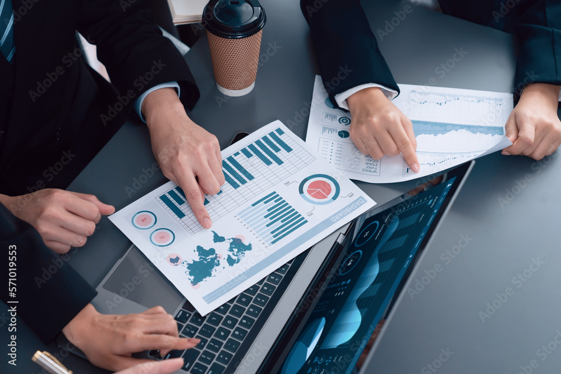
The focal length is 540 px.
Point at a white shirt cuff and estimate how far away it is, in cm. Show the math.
Position in the image: (358, 88)
Edge pixels: (335, 98), (396, 91)
Size in pixels = sqrt((396 - 335)^2 + (98 - 91)^2) = 61 px
True size: about 10.0 cm
Depth = focal length * true size / size in pixels = 540 * 10.0 / 61 = 88.5 cm
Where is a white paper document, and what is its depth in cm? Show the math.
Position in the image: (244, 217)
Edge pixels: (147, 257), (343, 176)
Size in pixels = sqrt((343 - 147)^2 + (257 - 176)^2) = 212 px
True size: about 29.4 cm
Depth = focal length * true size / size in pixels = 540 * 29.4 / 212 = 74.9 cm
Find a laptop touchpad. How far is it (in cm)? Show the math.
Position in the image: (143, 283)
Edge pixels: (116, 268), (179, 303)
Size in pixels = sqrt((179 - 116)^2 + (303 - 268)^2) = 72 px
True size: about 9.3 cm
Depth = focal length * true size / size in pixels = 540 * 9.3 / 72 = 69.8 cm
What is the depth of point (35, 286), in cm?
67.0
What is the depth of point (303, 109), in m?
0.884
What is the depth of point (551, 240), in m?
0.764
